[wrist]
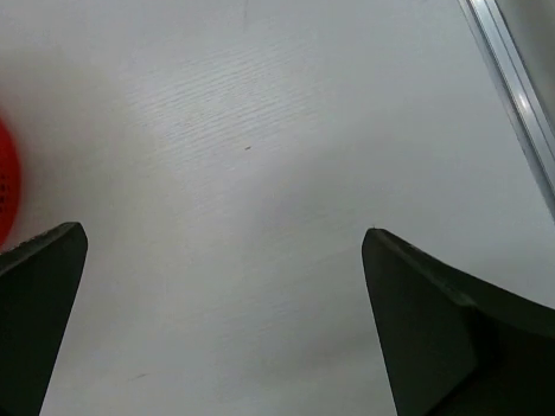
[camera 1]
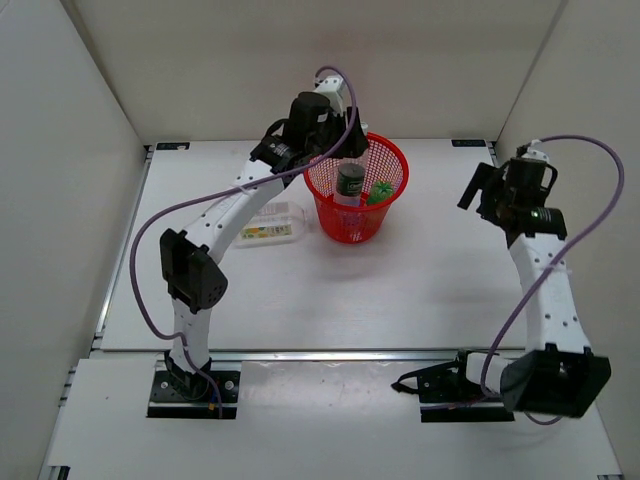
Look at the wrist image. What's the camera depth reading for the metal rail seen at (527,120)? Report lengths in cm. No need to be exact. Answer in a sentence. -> The camera depth at the metal rail seen at (527,120) is 35 cm.
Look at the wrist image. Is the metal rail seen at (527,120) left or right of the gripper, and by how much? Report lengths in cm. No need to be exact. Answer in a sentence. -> Centering the tool tip on the metal rail seen at (527,120) calls for a sideways translation of 22 cm right.
